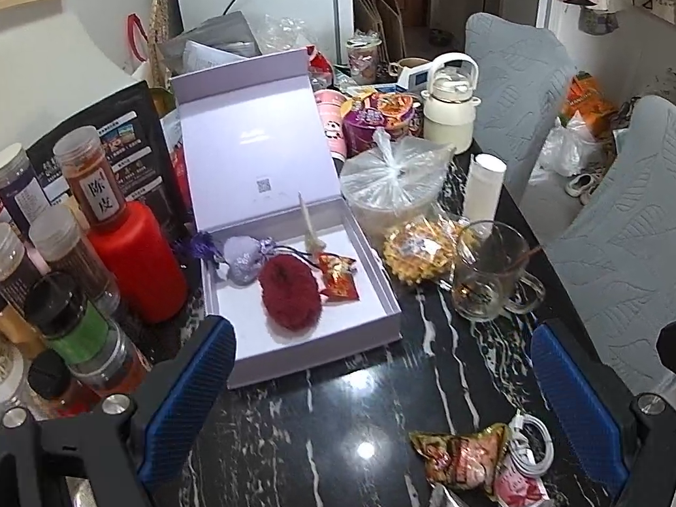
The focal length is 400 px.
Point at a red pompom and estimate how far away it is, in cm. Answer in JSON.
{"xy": [292, 301], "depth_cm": 46.5}
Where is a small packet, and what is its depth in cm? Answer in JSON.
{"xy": [463, 463], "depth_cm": 32.2}
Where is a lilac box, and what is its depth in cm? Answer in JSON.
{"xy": [252, 132], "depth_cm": 59.5}
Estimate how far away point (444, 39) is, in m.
3.458
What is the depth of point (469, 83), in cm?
69.8
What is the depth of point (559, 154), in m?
1.822
